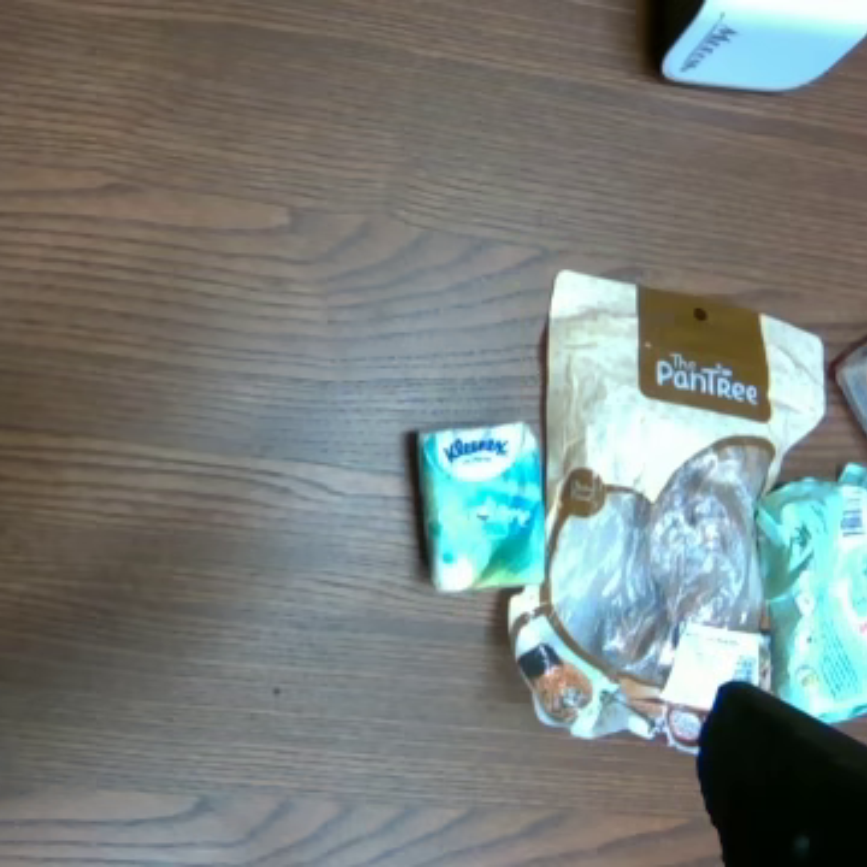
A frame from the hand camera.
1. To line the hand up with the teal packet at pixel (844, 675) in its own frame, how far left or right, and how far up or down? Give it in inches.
Right 10.1 inches, down 8.1 inches
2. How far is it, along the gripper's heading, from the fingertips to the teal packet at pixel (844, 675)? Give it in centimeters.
22.4 centimeters
